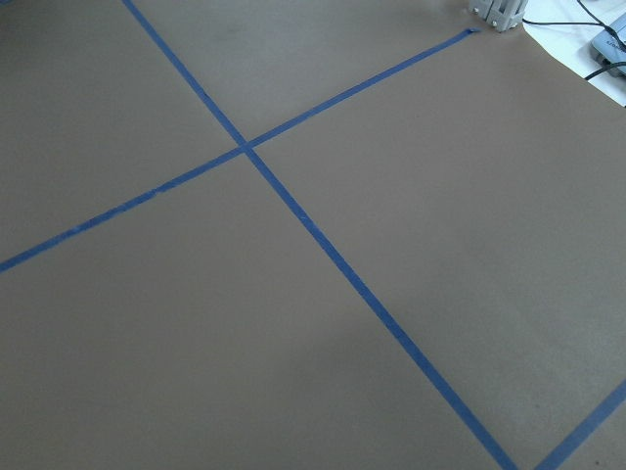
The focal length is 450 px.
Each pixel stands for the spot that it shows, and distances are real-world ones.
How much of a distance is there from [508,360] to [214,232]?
28.3 cm

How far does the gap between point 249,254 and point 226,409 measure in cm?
13.7

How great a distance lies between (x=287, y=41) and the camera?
1.883ft

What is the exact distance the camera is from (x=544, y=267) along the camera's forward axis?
1.385 ft

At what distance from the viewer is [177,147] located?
0.48 m

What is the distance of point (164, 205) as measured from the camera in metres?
0.45

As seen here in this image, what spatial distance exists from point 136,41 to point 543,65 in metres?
0.51

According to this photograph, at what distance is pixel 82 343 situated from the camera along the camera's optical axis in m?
0.38

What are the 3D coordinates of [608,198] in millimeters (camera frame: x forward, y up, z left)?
(464, 36, -303)

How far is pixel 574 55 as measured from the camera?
732mm

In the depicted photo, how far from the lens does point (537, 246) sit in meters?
0.43

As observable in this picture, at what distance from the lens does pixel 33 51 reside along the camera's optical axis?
1.819ft

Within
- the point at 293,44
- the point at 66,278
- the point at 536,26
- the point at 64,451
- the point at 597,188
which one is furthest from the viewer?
the point at 536,26

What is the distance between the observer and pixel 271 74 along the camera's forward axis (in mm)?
542

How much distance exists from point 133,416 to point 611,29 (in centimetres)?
86.0

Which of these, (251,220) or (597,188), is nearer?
(251,220)

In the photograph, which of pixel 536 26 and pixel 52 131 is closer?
pixel 52 131

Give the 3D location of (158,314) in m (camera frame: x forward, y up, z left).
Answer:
(0.389, -0.070, 0.134)

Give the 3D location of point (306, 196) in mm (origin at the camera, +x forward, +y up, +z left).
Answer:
(456, 37, 8)

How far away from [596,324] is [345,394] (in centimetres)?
23.0

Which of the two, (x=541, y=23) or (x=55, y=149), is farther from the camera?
(x=541, y=23)

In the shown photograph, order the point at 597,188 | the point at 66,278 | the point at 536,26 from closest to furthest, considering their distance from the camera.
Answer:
the point at 66,278
the point at 597,188
the point at 536,26

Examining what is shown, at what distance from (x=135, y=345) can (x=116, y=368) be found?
0.02 meters
